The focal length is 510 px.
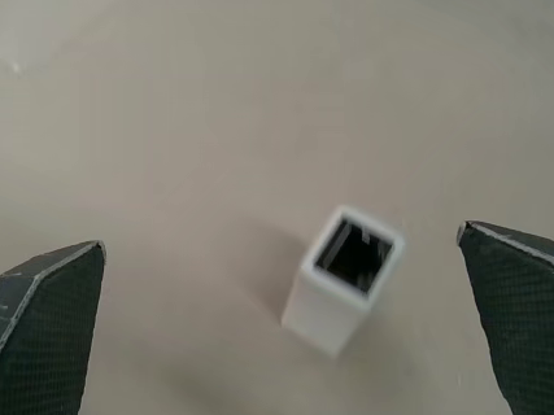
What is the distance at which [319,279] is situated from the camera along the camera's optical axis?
128 millimetres

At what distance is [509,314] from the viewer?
0.087 m

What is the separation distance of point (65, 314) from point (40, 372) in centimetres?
1.1

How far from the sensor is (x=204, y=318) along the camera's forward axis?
0.504ft

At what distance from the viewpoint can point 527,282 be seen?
8.2 centimetres

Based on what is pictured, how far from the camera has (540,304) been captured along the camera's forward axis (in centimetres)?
7.8

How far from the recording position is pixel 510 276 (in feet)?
0.285

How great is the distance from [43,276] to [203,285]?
0.089 meters

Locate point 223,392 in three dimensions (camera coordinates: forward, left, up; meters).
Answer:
(0.142, 0.015, -0.052)

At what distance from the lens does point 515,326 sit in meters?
0.085

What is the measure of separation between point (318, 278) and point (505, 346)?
50 mm

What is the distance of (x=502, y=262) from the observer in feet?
0.293

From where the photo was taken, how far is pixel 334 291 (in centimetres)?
12.8

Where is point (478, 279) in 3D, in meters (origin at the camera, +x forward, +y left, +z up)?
(0.099, -0.038, -0.014)

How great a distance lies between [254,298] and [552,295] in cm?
9.7

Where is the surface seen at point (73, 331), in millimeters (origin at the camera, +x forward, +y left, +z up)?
(81, 33, -20)
